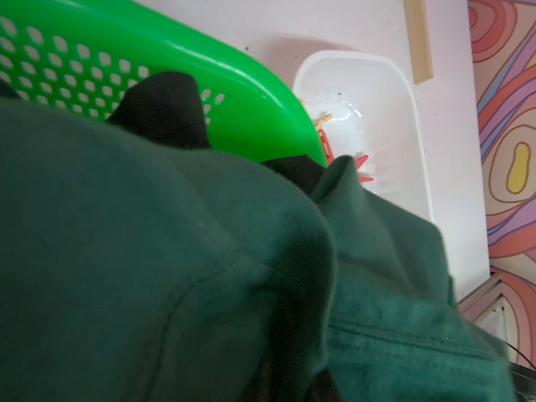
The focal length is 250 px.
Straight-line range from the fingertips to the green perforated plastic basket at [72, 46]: 14.0 centimeters.
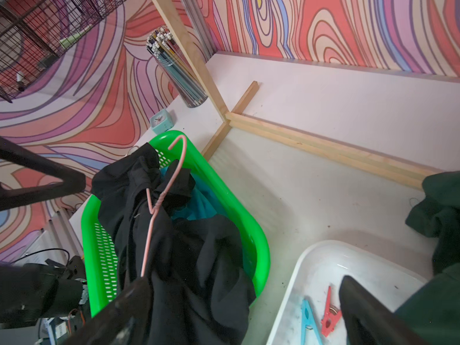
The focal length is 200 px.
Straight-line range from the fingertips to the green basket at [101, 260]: 37.7 centimeters.
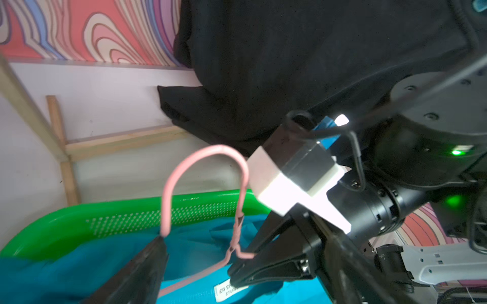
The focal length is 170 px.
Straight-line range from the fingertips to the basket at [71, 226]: 26.3 centimeters.
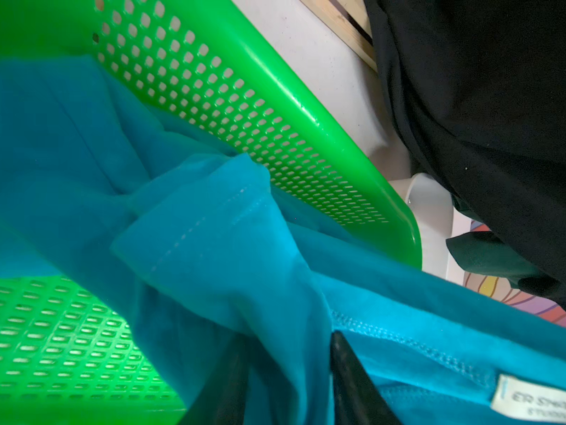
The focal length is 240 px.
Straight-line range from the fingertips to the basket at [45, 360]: 16.3 centimeters.
